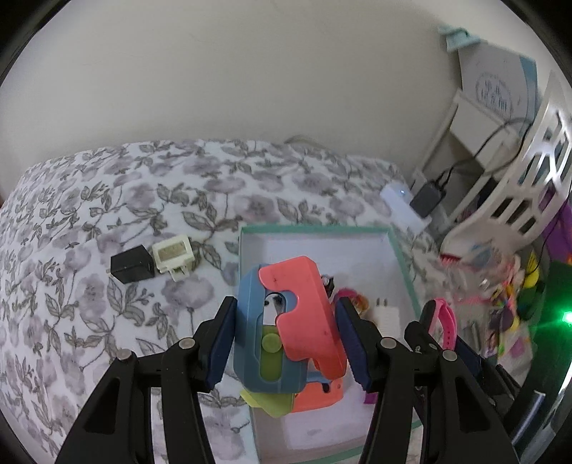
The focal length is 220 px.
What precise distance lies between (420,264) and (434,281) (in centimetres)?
4.1

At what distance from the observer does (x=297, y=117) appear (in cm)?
43.7

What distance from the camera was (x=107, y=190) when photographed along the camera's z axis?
315 mm

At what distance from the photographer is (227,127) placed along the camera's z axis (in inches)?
17.47

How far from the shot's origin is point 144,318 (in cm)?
22.0

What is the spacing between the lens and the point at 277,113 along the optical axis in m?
0.426

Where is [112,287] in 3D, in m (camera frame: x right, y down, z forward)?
(-0.236, 0.057, 0.229)

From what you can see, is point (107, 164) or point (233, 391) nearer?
point (233, 391)

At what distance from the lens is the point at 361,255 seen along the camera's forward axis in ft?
1.043

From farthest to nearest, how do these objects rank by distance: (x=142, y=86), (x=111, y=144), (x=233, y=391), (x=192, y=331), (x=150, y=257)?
(x=111, y=144)
(x=142, y=86)
(x=150, y=257)
(x=192, y=331)
(x=233, y=391)

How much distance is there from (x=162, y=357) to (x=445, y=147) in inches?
28.38

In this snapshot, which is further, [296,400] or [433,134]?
[433,134]

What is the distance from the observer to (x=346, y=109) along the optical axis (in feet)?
1.366

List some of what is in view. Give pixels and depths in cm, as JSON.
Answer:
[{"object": "green-rimmed box", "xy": [315, 230], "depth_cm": 30.7}, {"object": "cream plug", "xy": [173, 255], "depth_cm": 25.0}, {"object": "floral bedspread", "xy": [107, 199], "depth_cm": 30.4}, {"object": "black adapter", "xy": [132, 268], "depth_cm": 21.5}]

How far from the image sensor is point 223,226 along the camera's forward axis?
1.024 feet

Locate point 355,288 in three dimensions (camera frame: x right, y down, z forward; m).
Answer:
(0.096, 0.059, 0.286)

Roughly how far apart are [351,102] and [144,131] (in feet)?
1.649

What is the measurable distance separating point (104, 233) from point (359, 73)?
572 millimetres
